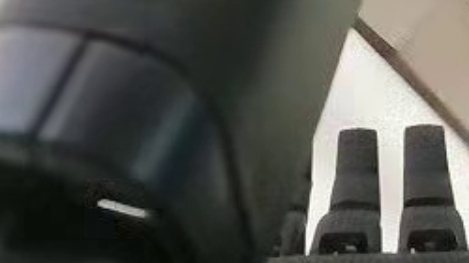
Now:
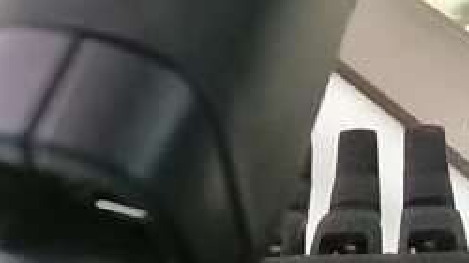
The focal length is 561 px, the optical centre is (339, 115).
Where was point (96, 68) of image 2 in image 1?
on the gripper
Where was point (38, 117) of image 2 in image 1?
on the gripper
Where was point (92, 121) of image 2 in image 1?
on the gripper
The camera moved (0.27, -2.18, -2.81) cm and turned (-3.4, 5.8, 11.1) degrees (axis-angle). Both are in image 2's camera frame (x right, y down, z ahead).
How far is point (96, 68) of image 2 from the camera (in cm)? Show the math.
Match in image 1: it moves with the camera, so can't triangulate
Estimated depth ≈ 5.0 cm
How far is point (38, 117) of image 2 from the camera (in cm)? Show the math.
Match in image 1: it moves with the camera, so can't triangulate
Estimated depth ≈ 4.8 cm
